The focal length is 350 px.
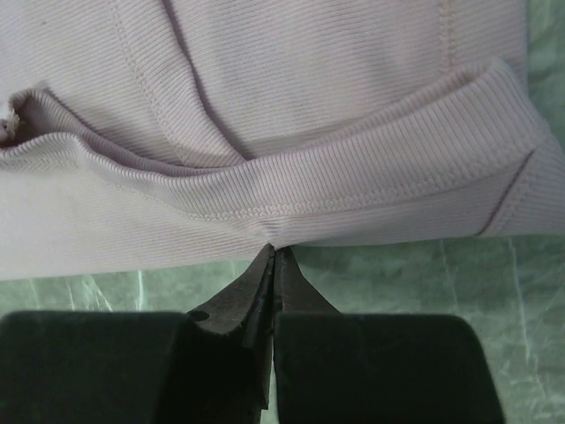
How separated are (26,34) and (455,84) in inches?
6.71

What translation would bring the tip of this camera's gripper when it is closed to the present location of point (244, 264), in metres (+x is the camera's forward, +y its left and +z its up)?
(0.013, 0.016, -0.007)

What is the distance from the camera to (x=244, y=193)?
0.133 m

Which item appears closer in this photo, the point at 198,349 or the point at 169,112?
the point at 198,349

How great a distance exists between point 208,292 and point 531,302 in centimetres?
14.0

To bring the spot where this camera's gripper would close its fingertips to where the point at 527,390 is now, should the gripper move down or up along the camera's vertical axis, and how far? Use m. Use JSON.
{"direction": "down", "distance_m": 0.058}

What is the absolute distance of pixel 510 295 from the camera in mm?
131

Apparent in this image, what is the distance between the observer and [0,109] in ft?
0.525

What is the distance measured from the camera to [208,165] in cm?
14.2

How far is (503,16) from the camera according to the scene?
0.324 feet

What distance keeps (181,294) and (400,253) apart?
0.113 metres

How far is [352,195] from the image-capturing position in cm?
12.1

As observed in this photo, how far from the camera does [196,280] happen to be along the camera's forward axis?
0.174 metres

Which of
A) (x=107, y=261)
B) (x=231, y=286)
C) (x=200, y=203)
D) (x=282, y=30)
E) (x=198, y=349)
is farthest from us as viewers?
(x=107, y=261)

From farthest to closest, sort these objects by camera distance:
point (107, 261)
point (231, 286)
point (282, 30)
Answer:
1. point (107, 261)
2. point (282, 30)
3. point (231, 286)

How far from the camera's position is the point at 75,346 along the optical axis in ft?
0.105

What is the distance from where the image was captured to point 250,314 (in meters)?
0.077

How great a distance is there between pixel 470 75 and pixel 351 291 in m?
0.093

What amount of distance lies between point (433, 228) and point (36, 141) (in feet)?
0.540

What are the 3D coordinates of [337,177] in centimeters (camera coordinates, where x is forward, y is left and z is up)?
(12.1, -1.7, 1.2)

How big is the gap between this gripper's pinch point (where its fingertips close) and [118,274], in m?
0.098

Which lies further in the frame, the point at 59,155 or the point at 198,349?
the point at 59,155

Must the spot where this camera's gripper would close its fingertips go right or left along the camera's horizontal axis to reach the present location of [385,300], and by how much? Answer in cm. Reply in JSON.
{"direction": "right", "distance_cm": 4.6}

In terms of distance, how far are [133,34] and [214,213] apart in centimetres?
7.5

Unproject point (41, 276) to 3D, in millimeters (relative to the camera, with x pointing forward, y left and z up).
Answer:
(202, 146, -39)

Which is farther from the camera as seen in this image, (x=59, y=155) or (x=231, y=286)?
(x=59, y=155)

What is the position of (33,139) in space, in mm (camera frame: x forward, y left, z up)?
(147, 110, 30)
